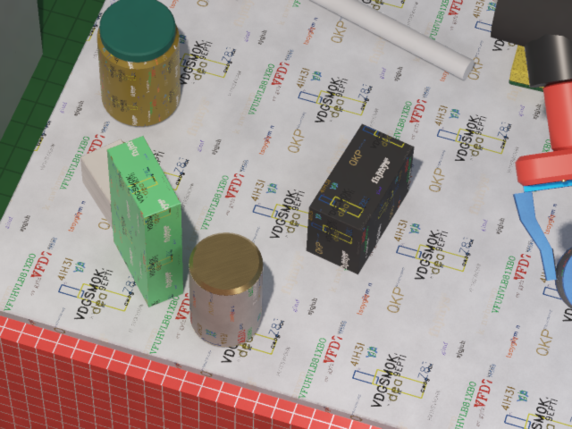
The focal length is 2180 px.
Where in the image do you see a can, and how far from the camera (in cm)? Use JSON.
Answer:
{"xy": [225, 289], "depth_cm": 214.9}

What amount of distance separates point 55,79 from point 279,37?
109.8 cm

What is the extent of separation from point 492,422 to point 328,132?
0.391 m

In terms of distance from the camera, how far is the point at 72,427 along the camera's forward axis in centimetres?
195.0

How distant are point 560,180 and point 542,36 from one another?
0.424ft

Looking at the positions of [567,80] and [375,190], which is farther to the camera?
[375,190]

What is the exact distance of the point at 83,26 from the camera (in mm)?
3561

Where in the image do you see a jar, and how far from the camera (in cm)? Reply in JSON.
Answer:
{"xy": [138, 62], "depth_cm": 229.3}

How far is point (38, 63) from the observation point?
3517 mm

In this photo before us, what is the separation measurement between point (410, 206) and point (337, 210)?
0.442ft

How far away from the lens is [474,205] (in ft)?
7.691

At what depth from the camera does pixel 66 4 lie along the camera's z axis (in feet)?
11.762

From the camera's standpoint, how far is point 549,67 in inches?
76.33

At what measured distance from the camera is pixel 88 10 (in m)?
3.580

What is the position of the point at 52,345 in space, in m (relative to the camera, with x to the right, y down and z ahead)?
(-0.198, 0.111, 1.849)

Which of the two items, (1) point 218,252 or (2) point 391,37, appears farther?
(2) point 391,37

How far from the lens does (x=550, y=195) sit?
7.723 feet

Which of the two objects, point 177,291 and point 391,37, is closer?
point 177,291

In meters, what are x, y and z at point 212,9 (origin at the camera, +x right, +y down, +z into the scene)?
(-0.084, -0.234, 2.483)
